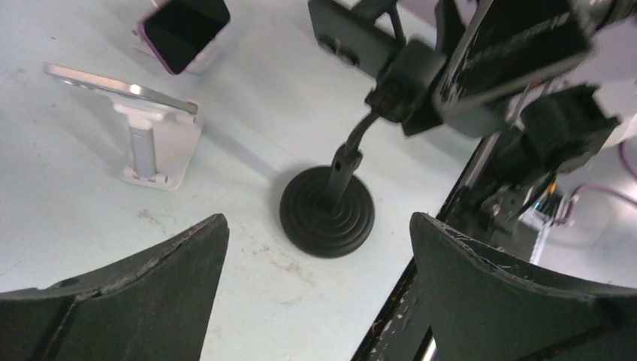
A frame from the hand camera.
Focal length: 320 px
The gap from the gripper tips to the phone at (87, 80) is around 7.9 inches.
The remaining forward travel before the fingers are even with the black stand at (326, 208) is 5.1 inches.
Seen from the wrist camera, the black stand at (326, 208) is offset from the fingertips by 0.4 inches to the right.
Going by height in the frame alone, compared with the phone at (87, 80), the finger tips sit lower.
